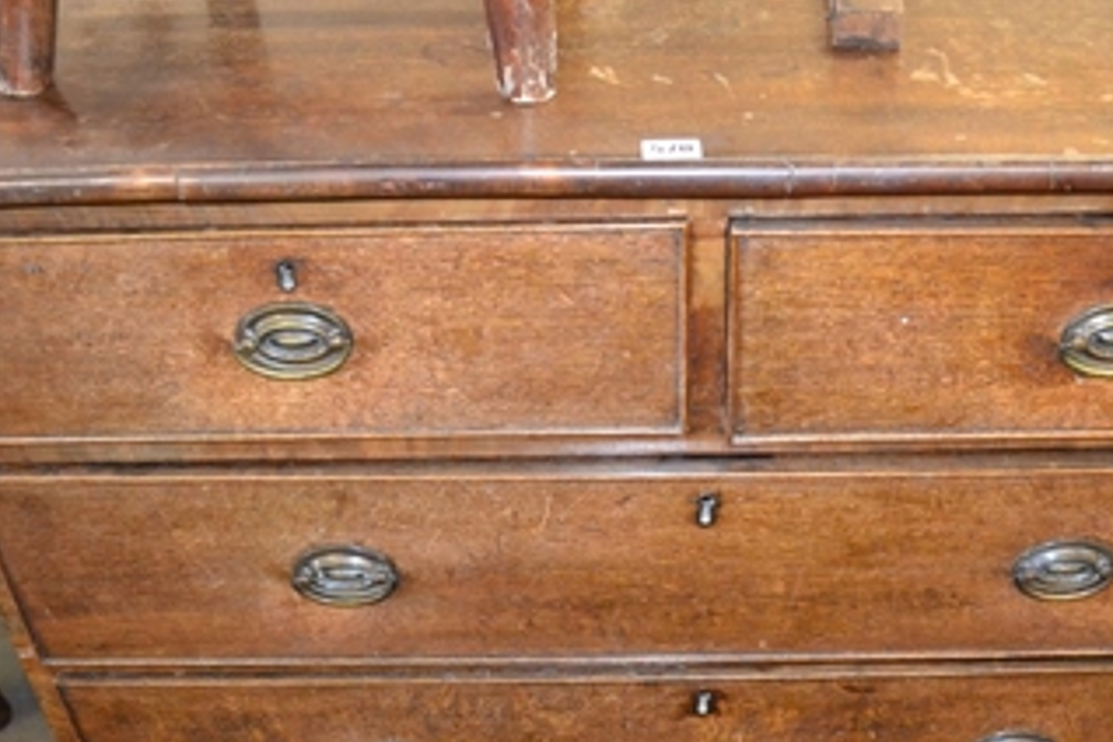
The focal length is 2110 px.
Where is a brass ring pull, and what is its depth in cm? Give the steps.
Position in the image: (292, 341)
Edge pixels: (232, 341), (351, 341)
Size in pixels = 351 - 232 = 119 px
Actual size ≈ 7.4 cm
Distance from the camera = focal length · actual size / size in pixels = 2110 · 7.4 / 119 = 131.2 cm
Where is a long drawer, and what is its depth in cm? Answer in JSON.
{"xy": [701, 554], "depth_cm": 143.8}
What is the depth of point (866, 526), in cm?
143.0
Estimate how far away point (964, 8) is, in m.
1.42
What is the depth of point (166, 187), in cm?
124.9
